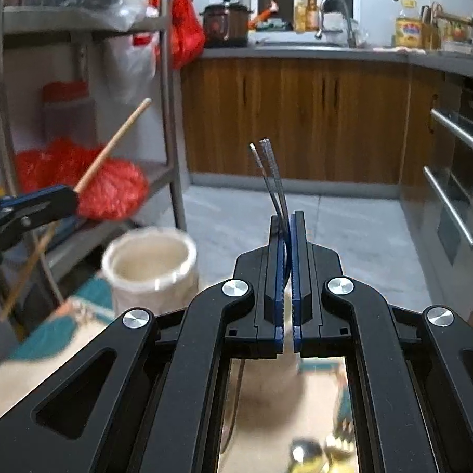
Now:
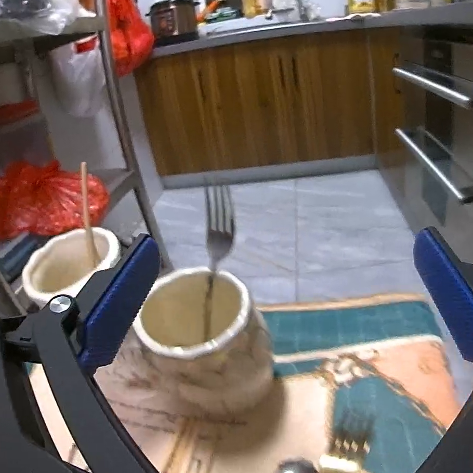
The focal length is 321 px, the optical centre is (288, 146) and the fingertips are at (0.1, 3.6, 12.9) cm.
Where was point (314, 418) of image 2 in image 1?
[325, 407]
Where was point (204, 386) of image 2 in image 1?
[250, 371]
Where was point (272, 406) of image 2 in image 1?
[293, 394]
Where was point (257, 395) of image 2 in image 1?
[286, 384]
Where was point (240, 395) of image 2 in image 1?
[275, 382]
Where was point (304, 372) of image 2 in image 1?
[321, 371]
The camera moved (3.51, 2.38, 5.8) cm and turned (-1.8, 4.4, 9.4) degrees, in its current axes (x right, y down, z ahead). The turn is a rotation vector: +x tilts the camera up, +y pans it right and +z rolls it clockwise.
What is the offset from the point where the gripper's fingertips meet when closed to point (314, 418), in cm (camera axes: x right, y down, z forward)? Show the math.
Match in image 1: (325, 407)
Lens distortion: noticeable, but triangulation still works here
Without the rotation = (325, 407) rotated by (1.8, -4.4, -9.4) degrees = (339, 381)
Parallax in y = 381 - 418 = -37 px
Pixels from centre = 381 - 146 = 235 px
Depth = (focal length * move down - pixels from centre * move ahead) / parallax = (321 * 2.38 - 235 * 5.8) / (-37) = (763.98 - 1363) / (-37) = -599.02 / (-37) = 16.2 cm
Right of the camera: about 1.8 cm
Down from the camera: about 18.9 cm
Offset = (right, down, depth) - fingertips = (1.8, 18.9, 16.2) - (0.1, 3.6, 12.9) = (1.7, 15.3, 3.3) cm
Between the fingers? no
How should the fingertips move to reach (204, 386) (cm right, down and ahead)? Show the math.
Match in image 1: (250, 371)
Lens distortion: too large to triangulate
Depth: about 14.9 cm
Right of the camera: about -5.1 cm
Down from the camera: about 14.6 cm
Offset = (right, down, depth) - fingertips = (-5.1, 14.6, 14.9) - (0.1, 3.6, 12.9) = (-5.2, 11.0, 2.0) cm
Between the fingers? no
